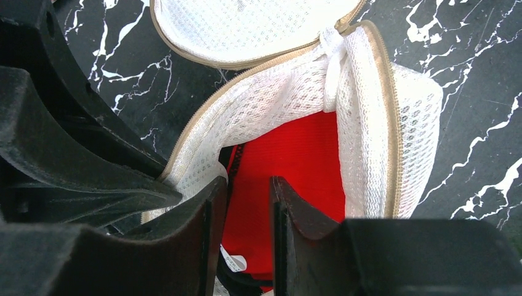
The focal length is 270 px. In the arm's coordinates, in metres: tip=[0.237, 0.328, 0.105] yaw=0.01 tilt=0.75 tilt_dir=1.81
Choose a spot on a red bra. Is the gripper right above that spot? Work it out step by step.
Red bra: pixel (296, 160)
Where the gripper would land: (247, 180)
Error right in the picture ≈ 0.026 m
Error up in the picture ≈ 0.011 m
Picture right, in the arm's axes = (cos(yaw), sin(yaw)) = (cos(0.01), sin(0.01)) = (1.000, 0.010)
Picture up, in the arm's axes = (-sin(yaw), cos(yaw)) = (-0.010, 1.000)
Move = error right × picture right + error up × picture up = 0.026 × (1.000, 0.010) + 0.011 × (-0.010, 1.000) = (0.026, 0.011) m
Goal = tip + move = (0.237, 0.328) + (0.026, 0.011) = (0.263, 0.339) m
Length of the move = √(0.026² + 0.011²) = 0.028 m
Lined up (within 0.02 m)? 0.028 ≥ 0.02, so no
